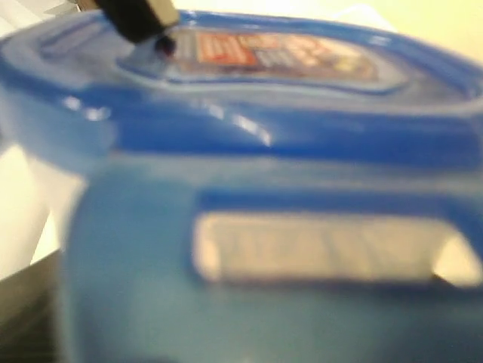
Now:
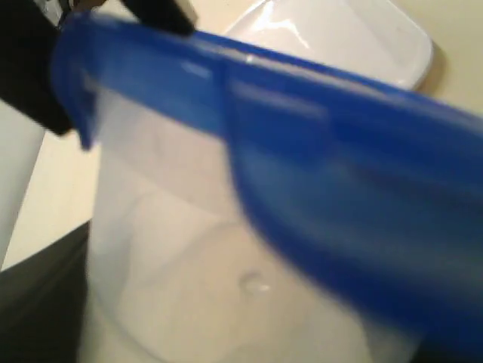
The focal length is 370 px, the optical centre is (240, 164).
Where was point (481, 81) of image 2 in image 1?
out of view
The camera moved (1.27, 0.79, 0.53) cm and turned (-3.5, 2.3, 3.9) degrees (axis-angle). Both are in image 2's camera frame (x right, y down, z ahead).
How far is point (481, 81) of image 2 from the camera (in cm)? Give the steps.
Same point in image 1: out of view, so can't triangulate
Depth by eye ≈ 17.4 cm
